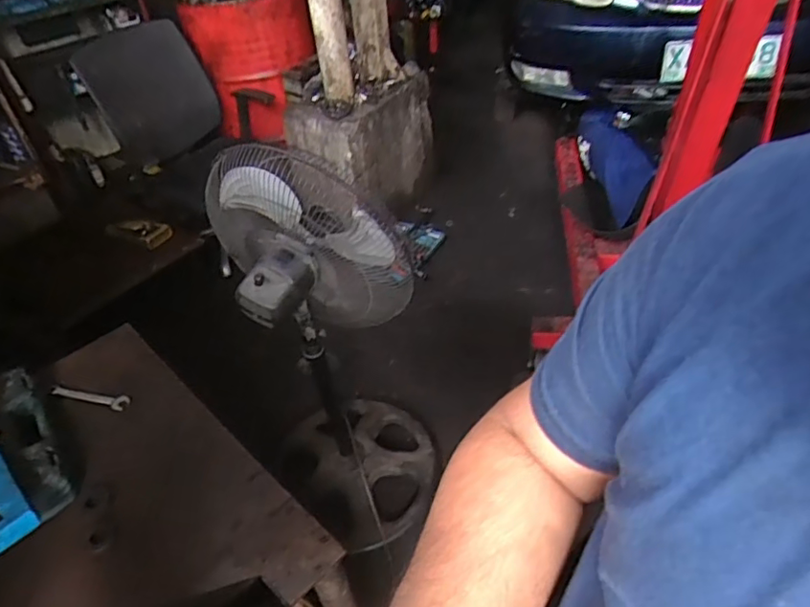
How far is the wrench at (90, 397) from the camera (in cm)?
89.0
